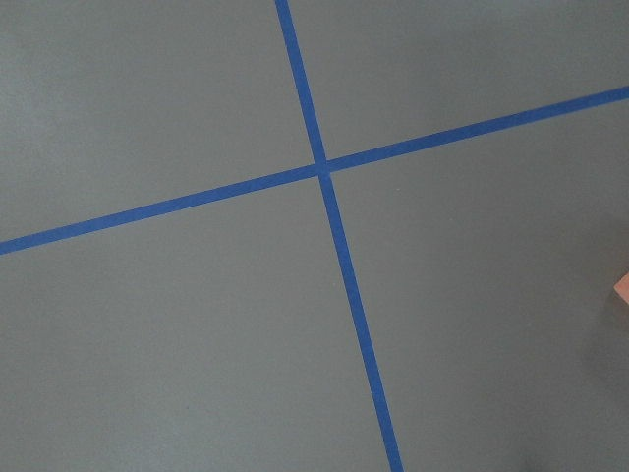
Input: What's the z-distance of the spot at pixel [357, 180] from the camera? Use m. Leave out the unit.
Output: 0.387
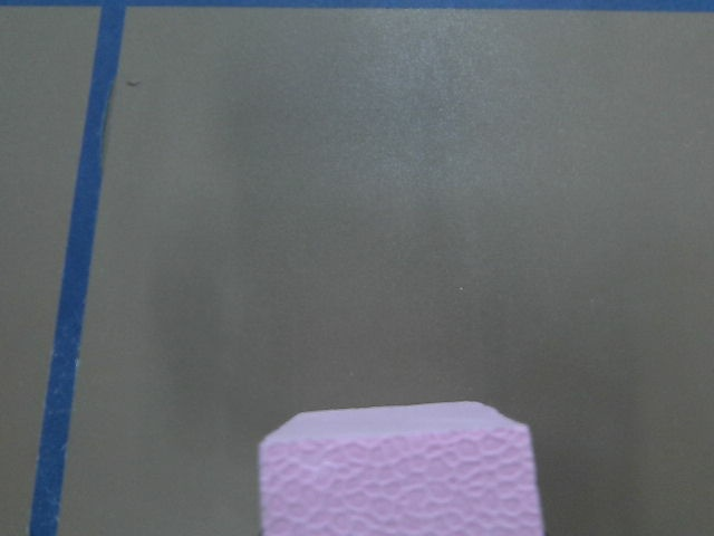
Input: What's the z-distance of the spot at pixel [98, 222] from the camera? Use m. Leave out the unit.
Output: 0.193
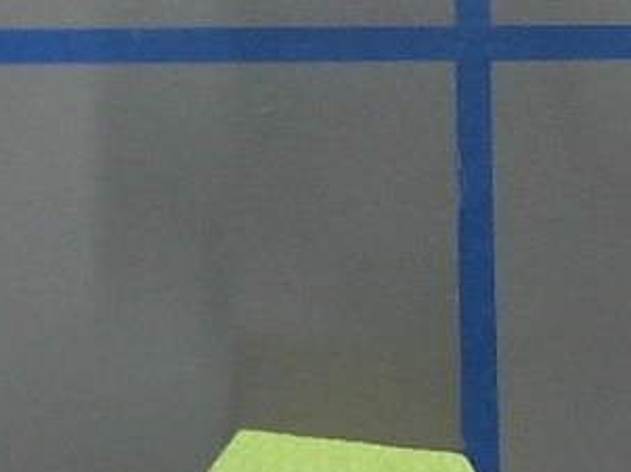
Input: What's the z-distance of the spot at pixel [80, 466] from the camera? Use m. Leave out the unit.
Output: 0.271
